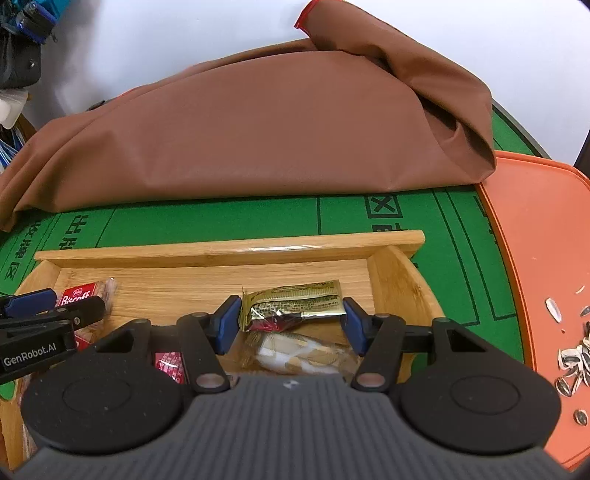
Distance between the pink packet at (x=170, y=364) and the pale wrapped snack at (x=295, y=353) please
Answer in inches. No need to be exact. 3 in.
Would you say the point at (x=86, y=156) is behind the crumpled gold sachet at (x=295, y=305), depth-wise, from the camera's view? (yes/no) Yes.
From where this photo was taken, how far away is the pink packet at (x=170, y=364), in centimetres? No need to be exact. 12 cm.
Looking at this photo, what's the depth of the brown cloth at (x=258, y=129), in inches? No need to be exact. 10 in.
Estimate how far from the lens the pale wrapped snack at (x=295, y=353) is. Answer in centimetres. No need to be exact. 14 cm.
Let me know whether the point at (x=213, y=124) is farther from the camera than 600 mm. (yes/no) No.
